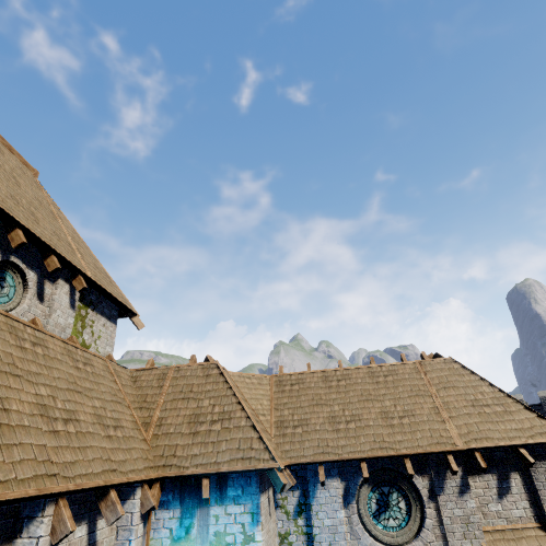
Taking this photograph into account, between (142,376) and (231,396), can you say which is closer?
(231,396)

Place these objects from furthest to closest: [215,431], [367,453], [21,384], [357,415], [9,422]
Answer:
[357,415] → [367,453] → [215,431] → [21,384] → [9,422]

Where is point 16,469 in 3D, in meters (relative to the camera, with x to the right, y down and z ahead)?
(-3.51, 2.71, 4.85)

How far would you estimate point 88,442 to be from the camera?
6.82 metres

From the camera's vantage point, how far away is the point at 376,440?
36.9 feet

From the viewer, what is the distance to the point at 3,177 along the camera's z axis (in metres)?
10.5

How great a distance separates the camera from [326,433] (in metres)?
11.7

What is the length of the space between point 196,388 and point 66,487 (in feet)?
18.2

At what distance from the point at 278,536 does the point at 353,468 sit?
3.03 metres

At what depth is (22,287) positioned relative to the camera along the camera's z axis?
32.1 feet

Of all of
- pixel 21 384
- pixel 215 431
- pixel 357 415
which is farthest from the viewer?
pixel 357 415

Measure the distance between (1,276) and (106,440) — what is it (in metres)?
5.20

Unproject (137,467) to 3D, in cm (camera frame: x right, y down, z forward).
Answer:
(-307, 443, 796)

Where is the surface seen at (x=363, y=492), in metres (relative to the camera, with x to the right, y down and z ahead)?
(2.84, 6.89, 10.83)

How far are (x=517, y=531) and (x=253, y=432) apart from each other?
8299 mm

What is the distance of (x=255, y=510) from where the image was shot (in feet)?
27.7

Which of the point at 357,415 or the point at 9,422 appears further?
the point at 357,415

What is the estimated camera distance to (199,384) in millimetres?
11043

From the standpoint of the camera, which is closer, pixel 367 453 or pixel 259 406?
pixel 367 453

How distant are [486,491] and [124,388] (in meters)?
11.4

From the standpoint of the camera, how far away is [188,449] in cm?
908

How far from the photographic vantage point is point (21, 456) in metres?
5.05

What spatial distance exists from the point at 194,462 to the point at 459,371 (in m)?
10.2
